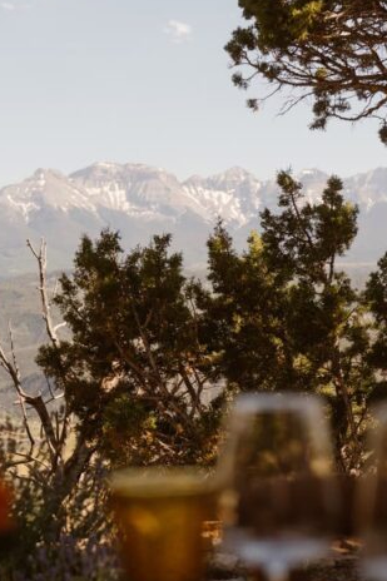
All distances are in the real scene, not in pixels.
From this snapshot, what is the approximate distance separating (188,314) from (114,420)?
4.13ft

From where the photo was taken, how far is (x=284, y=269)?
9.01 m

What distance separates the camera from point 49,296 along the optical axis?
872 centimetres

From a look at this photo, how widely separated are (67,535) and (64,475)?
5.01ft

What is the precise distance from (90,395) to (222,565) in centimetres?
362

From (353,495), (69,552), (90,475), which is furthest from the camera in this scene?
(90,475)

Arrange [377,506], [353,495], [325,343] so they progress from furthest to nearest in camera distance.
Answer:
[325,343] → [353,495] → [377,506]

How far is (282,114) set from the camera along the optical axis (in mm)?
8715

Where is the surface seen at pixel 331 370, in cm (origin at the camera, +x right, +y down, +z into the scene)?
(109, 63, 876)

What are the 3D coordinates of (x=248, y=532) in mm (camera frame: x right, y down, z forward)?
(66, 292, 1316)

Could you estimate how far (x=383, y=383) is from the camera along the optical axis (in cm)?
871

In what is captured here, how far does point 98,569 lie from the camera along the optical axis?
3939 mm

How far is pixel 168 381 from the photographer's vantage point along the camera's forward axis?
906 centimetres

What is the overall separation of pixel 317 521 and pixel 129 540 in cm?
23

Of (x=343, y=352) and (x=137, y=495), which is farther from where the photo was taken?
(x=343, y=352)

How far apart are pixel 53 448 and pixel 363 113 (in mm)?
3683

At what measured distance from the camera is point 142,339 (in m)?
8.95

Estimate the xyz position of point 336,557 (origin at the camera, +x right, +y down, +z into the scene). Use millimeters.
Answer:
(755, 1413, 5777)

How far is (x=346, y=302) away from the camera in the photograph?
28.9ft

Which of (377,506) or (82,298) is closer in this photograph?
(377,506)

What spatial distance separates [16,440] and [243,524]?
16.4ft

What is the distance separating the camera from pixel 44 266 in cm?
738

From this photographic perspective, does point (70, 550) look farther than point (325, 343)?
No
